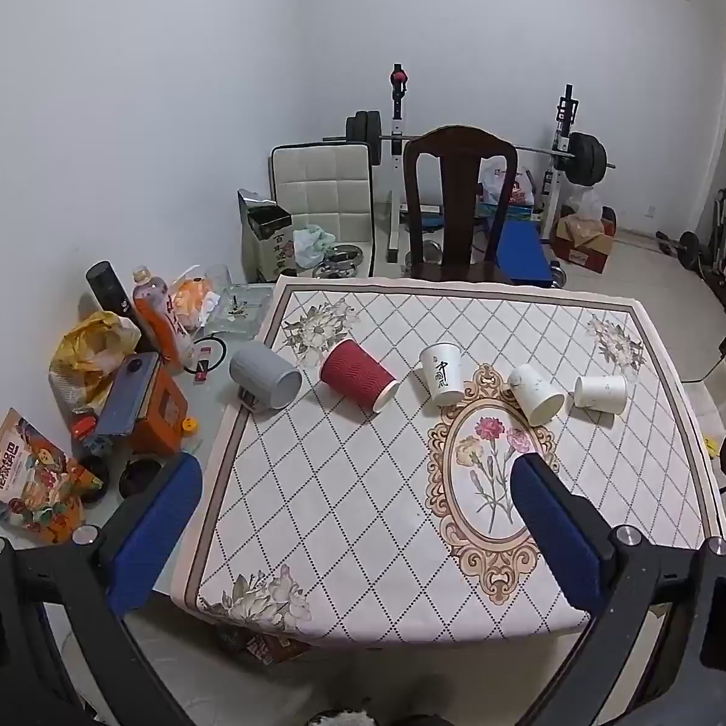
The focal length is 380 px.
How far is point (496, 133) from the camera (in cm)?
196.8
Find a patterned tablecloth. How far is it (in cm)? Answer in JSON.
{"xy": [352, 511], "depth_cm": 49.5}
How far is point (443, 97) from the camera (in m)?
1.847
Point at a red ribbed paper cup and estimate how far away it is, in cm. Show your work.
Location: (354, 382)
Edges: (325, 349), (384, 404)
Size in the image = sqrt((384 - 325)^2 + (404 - 349)^2) = 81 px
True size ≈ 12.7 cm
Distance = focal length * true size / size in the image = 380 * 12.7 / 81 = 59.6 cm
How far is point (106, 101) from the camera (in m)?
0.488
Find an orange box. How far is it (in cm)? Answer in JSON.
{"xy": [160, 412], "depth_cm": 53.3}
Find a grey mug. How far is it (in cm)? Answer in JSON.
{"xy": [265, 382], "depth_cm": 57.7}
